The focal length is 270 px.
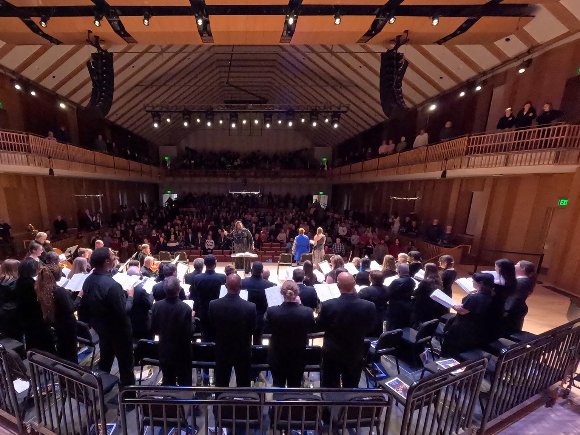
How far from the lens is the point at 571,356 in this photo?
3765mm

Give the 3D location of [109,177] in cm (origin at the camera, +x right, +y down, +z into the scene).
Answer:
(-910, -200, 1248)

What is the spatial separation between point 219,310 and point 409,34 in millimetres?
8074

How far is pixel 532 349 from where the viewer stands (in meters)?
3.15

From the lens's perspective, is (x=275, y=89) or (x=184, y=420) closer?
(x=184, y=420)

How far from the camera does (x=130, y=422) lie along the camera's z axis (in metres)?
2.67

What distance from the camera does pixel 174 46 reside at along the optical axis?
35.0 ft

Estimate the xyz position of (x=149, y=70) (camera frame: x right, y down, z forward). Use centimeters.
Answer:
(-640, -658, 1146)

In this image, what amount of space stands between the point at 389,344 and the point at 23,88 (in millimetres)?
13390

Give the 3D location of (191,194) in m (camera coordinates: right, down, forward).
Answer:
(-7.80, -1.78, 20.25)

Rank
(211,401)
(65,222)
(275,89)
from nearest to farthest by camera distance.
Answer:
(211,401) < (65,222) < (275,89)

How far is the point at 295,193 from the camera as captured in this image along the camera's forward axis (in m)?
23.1

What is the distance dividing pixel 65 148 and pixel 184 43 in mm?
5904

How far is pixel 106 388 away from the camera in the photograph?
2.33 meters

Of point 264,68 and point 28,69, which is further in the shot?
point 264,68

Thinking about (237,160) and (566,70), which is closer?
(566,70)

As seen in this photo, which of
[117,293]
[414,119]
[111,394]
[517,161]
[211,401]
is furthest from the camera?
[414,119]

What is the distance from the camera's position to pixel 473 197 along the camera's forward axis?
11.1 m

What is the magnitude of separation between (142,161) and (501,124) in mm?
17474

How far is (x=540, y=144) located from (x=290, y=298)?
8028 millimetres

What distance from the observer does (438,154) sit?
9823 mm

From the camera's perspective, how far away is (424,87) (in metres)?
12.4

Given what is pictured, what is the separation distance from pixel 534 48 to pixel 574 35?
79 cm
